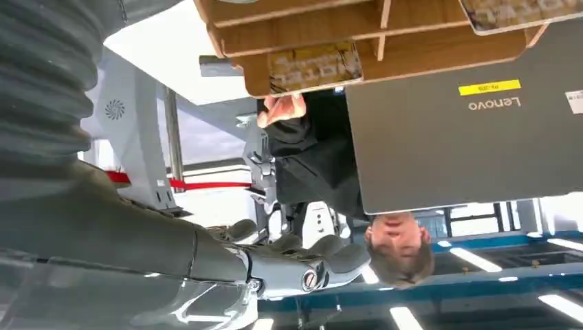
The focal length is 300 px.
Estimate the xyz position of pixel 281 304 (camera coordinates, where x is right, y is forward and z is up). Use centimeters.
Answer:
(-12.9, 377.6, -174.6)

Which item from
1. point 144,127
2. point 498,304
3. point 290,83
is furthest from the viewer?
point 498,304

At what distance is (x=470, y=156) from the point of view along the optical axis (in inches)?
13.98

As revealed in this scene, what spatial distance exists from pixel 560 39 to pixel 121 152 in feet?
4.77

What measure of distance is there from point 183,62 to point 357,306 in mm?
4066

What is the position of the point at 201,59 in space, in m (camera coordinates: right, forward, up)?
(-0.130, 0.430, 0.156)

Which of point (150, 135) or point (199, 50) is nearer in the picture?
point (199, 50)

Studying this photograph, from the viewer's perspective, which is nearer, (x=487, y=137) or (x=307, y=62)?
(x=307, y=62)

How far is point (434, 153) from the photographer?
1.184 ft

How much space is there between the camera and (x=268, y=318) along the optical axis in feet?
12.31

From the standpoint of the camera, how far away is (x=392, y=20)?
0.584ft

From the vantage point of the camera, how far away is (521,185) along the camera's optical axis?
1.114 ft

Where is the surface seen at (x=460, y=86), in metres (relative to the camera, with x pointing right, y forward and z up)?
(0.215, 0.376, 0.102)

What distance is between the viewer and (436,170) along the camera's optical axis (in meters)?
0.36

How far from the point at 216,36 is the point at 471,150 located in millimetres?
322

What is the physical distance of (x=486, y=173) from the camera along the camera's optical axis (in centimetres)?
34.8

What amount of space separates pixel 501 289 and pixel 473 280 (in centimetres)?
38.5

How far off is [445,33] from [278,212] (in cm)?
189.2

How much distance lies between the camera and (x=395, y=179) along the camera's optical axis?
359mm

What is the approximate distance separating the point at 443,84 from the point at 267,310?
3.94 m

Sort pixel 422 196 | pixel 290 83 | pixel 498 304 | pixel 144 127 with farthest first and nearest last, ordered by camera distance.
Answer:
pixel 498 304, pixel 144 127, pixel 422 196, pixel 290 83

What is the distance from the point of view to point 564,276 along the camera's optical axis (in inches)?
147.12

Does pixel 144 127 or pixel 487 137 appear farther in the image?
pixel 144 127
